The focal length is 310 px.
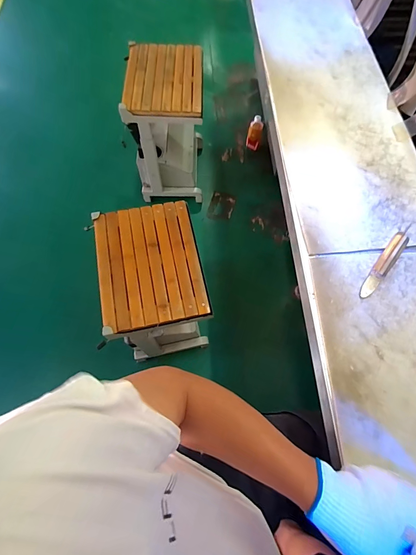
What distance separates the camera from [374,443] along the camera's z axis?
476 millimetres

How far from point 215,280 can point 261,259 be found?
241mm

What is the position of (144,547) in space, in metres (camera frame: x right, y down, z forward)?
(-0.047, 0.199, 0.230)

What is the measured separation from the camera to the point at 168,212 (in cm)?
94.3

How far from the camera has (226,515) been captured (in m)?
0.419

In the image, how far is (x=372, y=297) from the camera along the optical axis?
1.852 ft

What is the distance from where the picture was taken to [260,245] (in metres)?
1.436

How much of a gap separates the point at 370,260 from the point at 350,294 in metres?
0.088

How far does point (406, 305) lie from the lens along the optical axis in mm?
558

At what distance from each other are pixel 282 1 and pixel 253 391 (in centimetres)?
133.5

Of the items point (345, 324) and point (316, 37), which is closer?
point (345, 324)

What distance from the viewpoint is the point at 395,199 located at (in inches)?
25.45

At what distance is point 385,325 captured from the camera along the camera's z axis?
1.782ft

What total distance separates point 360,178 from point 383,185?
5.0 centimetres

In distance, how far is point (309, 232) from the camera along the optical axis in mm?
613

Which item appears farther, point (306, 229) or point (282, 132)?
point (282, 132)

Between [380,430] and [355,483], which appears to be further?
[380,430]

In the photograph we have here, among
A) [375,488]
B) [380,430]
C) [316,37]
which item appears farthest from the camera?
[316,37]

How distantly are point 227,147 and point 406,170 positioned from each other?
1.190m

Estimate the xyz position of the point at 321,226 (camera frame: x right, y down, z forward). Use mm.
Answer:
(232, -104, 624)

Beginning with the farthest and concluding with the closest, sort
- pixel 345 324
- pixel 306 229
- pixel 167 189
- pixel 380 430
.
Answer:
1. pixel 167 189
2. pixel 306 229
3. pixel 345 324
4. pixel 380 430

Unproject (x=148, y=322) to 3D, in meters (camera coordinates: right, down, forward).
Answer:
(-0.155, 0.118, 0.810)

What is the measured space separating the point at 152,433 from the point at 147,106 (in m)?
1.133
